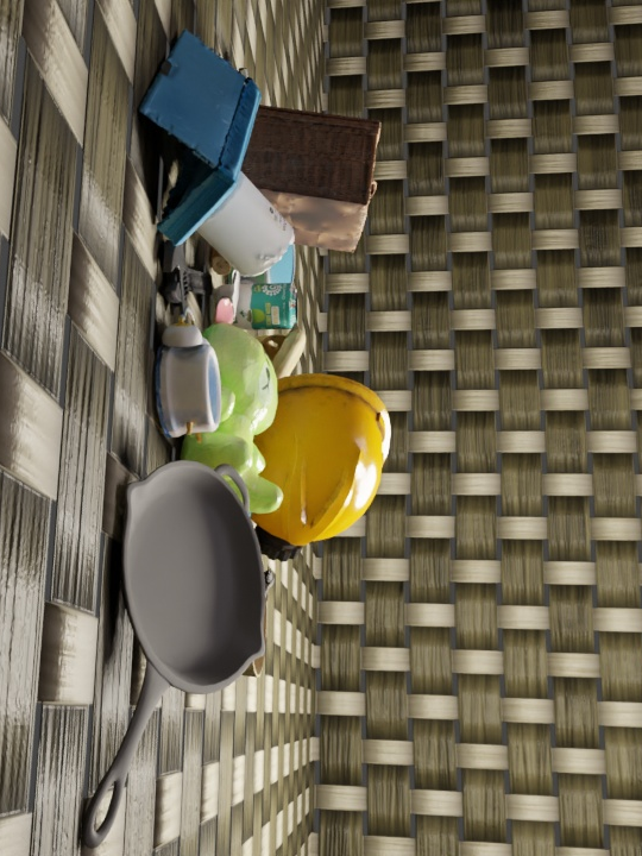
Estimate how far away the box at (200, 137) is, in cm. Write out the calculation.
Edges: (214, 51), (163, 236)
Real size across the line of sight ≈ 18.4 cm
Size in pixels = sqrt((214 - 163)^2 + (236 - 51)^2) = 192 px
Focal length ≈ 1090 px
Depth = focal length * real size / size in pixels = 1090 * 18.4 / 192 = 104.5 cm
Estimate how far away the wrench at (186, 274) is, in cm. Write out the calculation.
Edges: (183, 244), (183, 313)
Real size across the line of sight ≈ 7.2 cm
Size in pixels = 313 - 244 = 69 px
Depth = focal length * real size / size in pixels = 1090 * 7.2 / 69 = 113.7 cm
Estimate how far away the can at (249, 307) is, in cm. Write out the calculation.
Edges: (211, 300), (297, 309)
Real size across the line of sight ≈ 10.3 cm
Size in pixels = sqrt((297 - 211)^2 + (309 - 300)^2) = 86 px
Depth = focal length * real size / size in pixels = 1090 * 10.3 / 86 = 130.5 cm
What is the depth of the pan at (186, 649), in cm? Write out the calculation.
Edges: (157, 468), (105, 837)
Real size across the line of sight ≈ 29.8 cm
Size in pixels = sqrt((157 - 105)^2 + (837 - 468)^2) = 373 px
Depth = focal length * real size / size in pixels = 1090 * 29.8 / 373 = 87.1 cm
